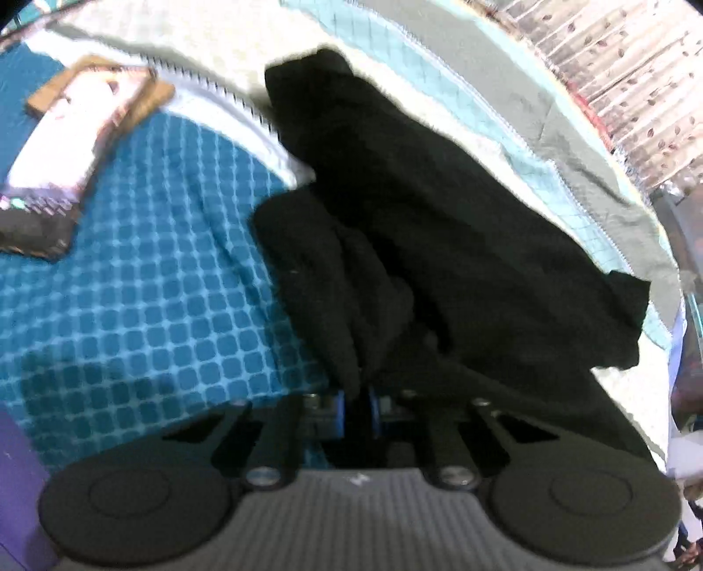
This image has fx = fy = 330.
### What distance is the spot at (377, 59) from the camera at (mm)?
365 millimetres.

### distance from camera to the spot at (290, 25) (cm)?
29.9 centimetres.

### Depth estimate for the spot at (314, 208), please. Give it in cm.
18.6 centimetres.

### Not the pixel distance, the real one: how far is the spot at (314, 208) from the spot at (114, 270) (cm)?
11.8 centimetres.

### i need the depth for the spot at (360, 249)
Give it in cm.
18.3 centimetres.

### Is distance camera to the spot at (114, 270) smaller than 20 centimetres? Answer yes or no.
Yes.

